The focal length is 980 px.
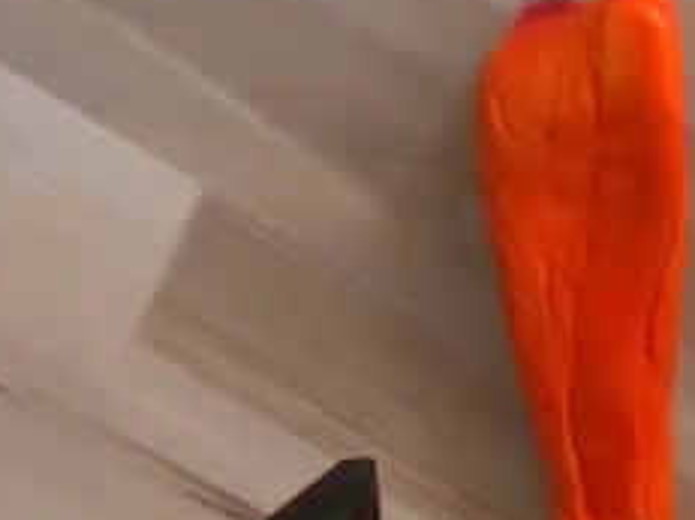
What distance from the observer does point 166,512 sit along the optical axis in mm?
189

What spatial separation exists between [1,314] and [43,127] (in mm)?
37

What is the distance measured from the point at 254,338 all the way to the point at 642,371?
0.068 metres

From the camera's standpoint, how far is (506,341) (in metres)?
0.163

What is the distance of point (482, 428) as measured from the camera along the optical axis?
168 millimetres

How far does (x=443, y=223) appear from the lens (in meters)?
0.162

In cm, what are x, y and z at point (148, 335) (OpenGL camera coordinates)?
(-3.5, -1.4, -18.1)

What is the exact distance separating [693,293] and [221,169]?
81mm

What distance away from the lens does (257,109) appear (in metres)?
0.166

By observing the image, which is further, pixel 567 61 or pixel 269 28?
pixel 269 28

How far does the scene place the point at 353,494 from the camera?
9.2 centimetres

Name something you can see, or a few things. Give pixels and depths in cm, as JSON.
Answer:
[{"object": "orange-red chilli", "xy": [591, 389], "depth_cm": 14.8}]

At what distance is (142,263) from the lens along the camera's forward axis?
0.178 metres

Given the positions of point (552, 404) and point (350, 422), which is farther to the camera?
point (350, 422)

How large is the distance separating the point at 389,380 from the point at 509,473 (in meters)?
0.027

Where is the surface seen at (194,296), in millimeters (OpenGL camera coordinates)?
(-27, -7, -177)

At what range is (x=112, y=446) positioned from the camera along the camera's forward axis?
7.44 inches

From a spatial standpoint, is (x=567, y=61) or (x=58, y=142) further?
(x=58, y=142)
